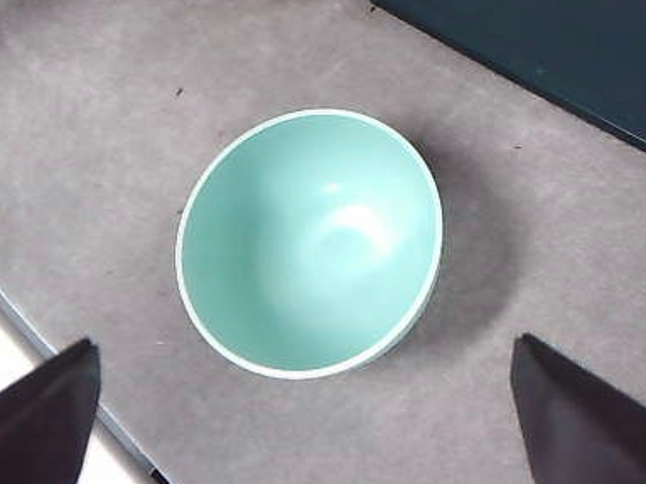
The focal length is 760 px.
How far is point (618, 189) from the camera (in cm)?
34.3
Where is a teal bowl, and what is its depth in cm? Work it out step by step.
Pixel: (309, 245)
Edges: (308, 110), (308, 376)
Size in the image = 376 - 110 = 266 px
Actual size ≈ 12.1 cm
Distance = focal length × actual size / size in the image = 760 × 12.1 / 266 = 34.6 cm
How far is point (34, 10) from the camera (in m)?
0.515
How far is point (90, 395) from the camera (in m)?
0.118
